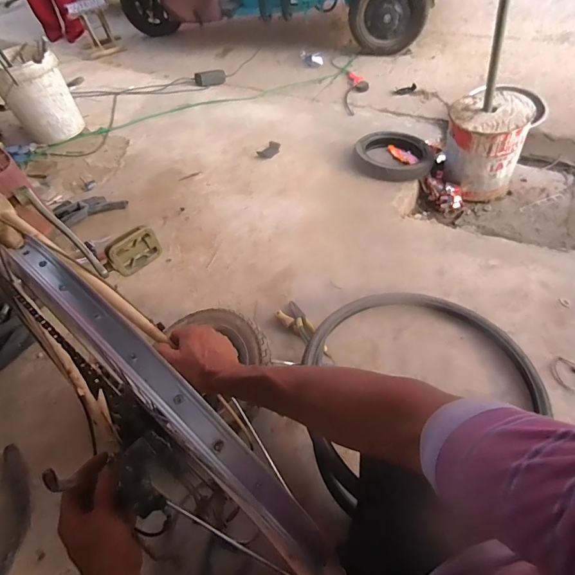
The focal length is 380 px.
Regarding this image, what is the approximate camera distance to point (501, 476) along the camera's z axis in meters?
0.256

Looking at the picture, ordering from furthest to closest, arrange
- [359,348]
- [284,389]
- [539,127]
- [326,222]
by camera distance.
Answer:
1. [539,127]
2. [326,222]
3. [359,348]
4. [284,389]

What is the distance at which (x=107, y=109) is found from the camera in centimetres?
222.2

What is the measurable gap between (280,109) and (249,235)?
1.141 metres

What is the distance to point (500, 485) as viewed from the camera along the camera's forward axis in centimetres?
25.4

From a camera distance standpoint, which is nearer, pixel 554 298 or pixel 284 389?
pixel 284 389

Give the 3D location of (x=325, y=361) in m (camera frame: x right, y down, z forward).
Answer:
(0.103, 0.200, 1.027)

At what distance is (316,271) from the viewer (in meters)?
1.245

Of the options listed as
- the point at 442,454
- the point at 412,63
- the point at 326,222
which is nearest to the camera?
the point at 442,454

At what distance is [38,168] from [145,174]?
567mm

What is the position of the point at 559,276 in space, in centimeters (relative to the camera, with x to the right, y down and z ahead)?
(80.8, -3.3, 113.3)

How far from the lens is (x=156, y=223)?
149.8cm

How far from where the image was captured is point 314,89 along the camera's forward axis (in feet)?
7.629

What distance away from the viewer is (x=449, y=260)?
123.5 cm

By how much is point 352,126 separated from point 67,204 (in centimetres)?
141.5

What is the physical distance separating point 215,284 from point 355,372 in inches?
37.11

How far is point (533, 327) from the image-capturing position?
105.9cm

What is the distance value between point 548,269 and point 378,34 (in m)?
2.002

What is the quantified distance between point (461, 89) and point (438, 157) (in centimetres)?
71.0

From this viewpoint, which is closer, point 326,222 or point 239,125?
point 326,222

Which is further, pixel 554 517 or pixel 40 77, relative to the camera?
pixel 40 77

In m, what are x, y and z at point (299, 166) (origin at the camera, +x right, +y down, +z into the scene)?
(0.052, -0.528, 1.669)

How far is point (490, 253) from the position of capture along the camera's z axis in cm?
124.8
